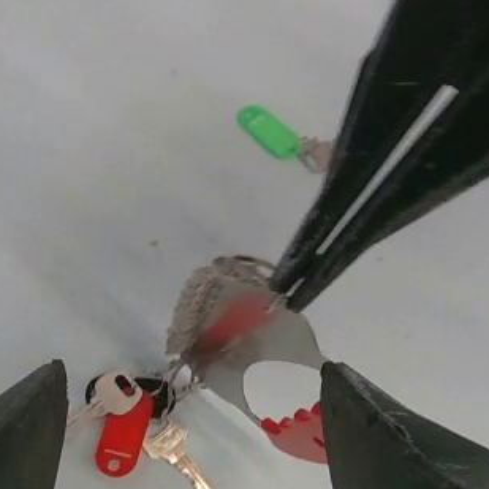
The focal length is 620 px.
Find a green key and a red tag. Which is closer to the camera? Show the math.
Green key: pixel (258, 122), depth ≈ 42.0 cm
Red tag: pixel (124, 431), depth ≈ 31.9 cm
Compare the depths: 31.9 < 42.0
Answer: red tag
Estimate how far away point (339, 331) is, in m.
0.373
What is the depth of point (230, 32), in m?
0.450
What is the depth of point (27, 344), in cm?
34.0
